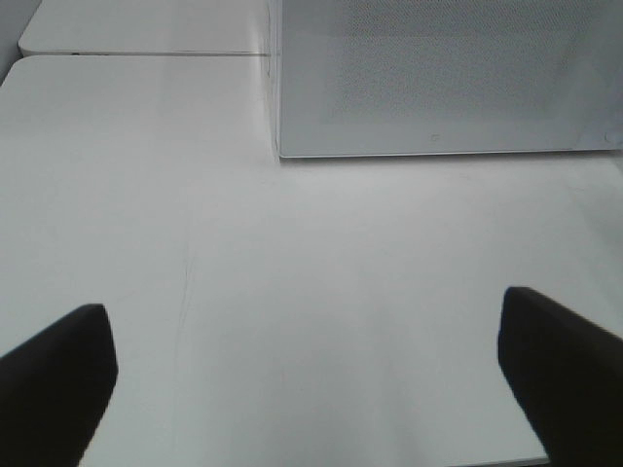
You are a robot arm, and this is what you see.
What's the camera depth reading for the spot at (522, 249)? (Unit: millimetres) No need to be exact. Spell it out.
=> four hundred ninety millimetres
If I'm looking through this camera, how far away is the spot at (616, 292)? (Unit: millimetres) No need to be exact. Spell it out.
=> four hundred sixty millimetres
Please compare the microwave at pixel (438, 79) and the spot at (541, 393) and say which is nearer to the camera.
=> the spot at (541, 393)
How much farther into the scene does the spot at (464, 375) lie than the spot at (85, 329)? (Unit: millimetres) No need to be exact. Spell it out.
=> two hundred ninety millimetres
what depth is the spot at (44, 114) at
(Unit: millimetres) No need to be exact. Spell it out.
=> six hundred one millimetres
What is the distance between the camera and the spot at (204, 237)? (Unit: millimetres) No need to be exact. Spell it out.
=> four hundred seventy-nine millimetres
